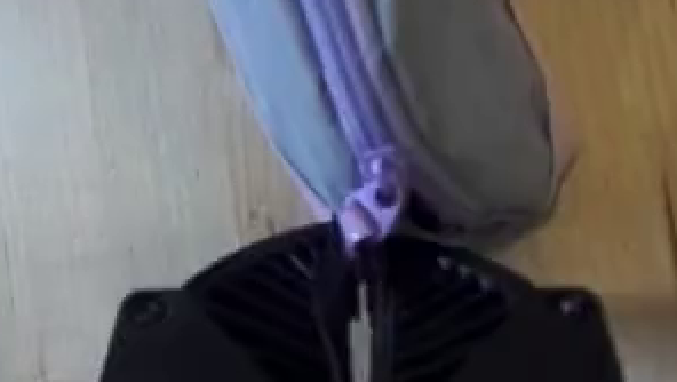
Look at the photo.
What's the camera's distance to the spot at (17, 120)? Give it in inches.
11.7in
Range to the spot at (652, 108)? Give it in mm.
260mm
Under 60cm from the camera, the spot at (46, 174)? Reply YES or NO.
YES
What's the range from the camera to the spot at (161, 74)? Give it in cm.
28.9cm
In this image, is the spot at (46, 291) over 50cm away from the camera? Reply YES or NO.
NO
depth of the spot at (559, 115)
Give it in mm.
265mm
